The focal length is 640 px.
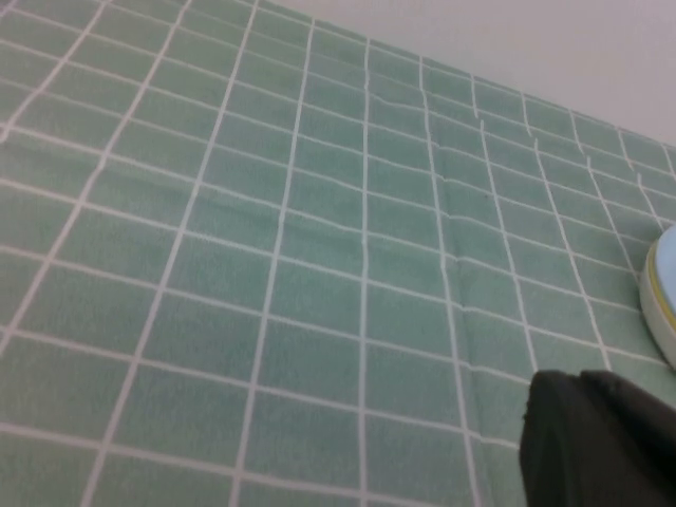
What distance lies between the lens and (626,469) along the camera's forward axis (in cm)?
8.0

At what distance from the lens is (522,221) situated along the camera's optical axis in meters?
0.467

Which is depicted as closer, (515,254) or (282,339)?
(282,339)

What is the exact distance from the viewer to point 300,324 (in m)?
0.326

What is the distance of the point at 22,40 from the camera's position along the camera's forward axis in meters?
0.420

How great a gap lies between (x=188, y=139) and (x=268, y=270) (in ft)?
0.380

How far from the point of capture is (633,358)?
393mm

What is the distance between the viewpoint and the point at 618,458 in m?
0.082

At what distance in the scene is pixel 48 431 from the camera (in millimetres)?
248

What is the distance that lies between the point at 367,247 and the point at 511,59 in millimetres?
333

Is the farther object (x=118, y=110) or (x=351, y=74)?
(x=351, y=74)

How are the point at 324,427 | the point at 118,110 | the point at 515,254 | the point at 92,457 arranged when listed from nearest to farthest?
the point at 92,457, the point at 324,427, the point at 118,110, the point at 515,254

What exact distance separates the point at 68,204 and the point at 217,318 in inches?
3.98

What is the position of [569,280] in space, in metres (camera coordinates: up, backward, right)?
(-0.011, -0.433, 0.161)

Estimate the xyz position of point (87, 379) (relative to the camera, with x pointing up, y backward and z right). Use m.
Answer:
(-0.048, -0.268, -0.101)

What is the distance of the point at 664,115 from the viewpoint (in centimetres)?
65.0

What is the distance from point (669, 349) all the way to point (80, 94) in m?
0.394

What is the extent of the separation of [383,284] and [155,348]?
13.7 cm

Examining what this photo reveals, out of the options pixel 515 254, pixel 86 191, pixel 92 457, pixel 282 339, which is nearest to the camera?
pixel 92 457

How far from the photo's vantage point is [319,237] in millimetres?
378

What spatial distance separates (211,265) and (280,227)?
0.055 meters

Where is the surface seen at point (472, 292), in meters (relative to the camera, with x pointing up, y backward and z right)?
(-0.017, -0.388, 0.086)

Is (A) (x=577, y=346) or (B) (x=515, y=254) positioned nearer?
(A) (x=577, y=346)
